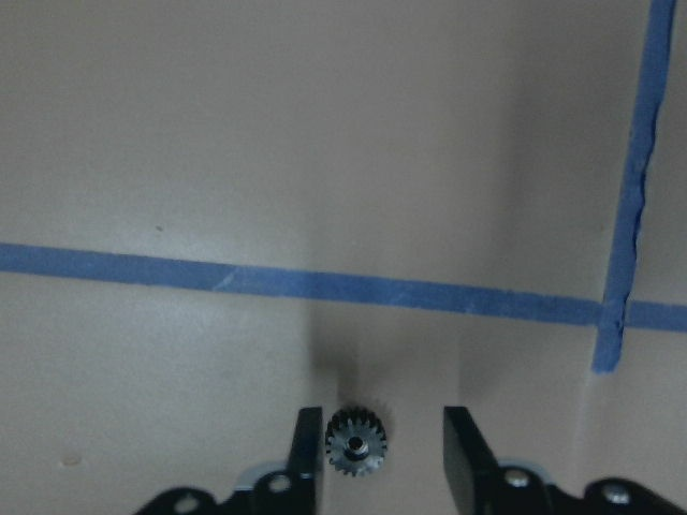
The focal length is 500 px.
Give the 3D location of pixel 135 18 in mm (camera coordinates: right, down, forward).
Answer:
(-71, -78, 164)

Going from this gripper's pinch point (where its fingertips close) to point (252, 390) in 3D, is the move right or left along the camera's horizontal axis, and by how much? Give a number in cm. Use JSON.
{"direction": "left", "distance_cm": 4.6}

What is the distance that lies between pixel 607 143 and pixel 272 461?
0.17m

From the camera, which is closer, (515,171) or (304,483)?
(304,483)

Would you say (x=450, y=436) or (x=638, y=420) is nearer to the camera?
(x=450, y=436)

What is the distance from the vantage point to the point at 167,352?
0.18m

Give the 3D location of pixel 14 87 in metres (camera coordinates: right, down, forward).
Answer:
(-0.113, -0.056, 0.166)

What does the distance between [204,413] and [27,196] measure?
0.321 feet

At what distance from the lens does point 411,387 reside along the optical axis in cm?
18.1

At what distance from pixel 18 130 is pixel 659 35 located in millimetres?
220

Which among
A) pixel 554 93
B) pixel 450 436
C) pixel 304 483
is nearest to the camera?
pixel 304 483

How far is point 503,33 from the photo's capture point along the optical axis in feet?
0.55

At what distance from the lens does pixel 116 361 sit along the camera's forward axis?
178 millimetres

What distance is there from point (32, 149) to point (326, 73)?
0.10 m

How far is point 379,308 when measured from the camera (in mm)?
177

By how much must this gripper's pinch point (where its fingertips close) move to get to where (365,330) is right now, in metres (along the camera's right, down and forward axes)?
(-0.005, -0.032, 0.019)

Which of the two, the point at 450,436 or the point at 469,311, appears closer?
the point at 450,436

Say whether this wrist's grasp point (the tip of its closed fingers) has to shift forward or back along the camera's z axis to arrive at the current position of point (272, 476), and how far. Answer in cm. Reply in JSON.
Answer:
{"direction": "back", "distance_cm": 4.8}

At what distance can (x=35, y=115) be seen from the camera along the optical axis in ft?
0.55

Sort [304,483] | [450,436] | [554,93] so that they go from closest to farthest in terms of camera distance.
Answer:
[304,483] < [450,436] < [554,93]

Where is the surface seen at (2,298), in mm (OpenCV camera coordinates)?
(-122, 16, 174)

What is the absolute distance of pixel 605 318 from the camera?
0.18 meters

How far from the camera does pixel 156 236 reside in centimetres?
17.3

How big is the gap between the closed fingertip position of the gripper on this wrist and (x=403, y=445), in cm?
2.8

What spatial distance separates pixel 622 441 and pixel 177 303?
0.17 meters

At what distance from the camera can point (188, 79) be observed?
0.17 meters
